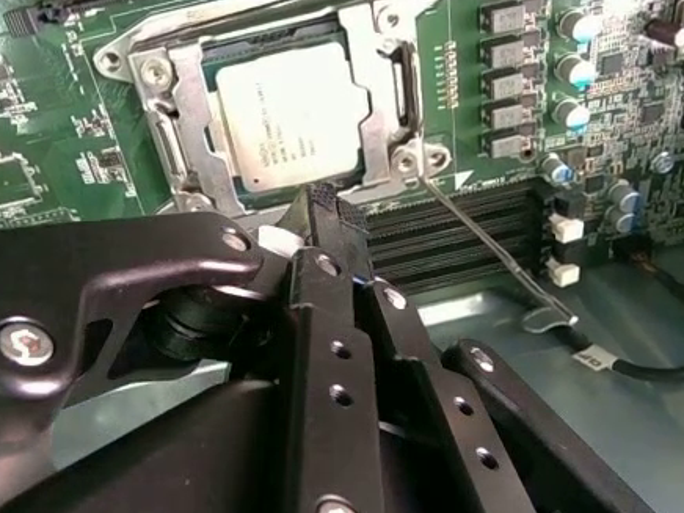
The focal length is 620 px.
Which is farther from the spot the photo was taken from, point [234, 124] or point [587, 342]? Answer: I think point [587, 342].
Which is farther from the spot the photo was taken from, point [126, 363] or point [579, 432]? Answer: I think point [579, 432].
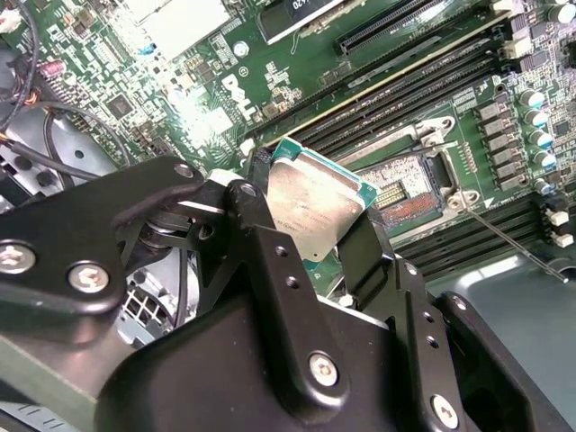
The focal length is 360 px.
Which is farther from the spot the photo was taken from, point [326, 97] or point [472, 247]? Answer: I think point [472, 247].
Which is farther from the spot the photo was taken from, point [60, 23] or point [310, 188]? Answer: I think point [60, 23].
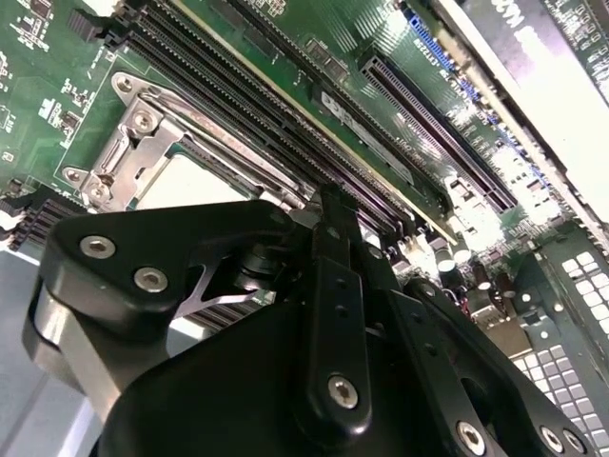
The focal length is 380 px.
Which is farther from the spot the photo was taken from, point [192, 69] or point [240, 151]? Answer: I think point [240, 151].
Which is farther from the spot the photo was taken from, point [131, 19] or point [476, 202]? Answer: I think point [476, 202].
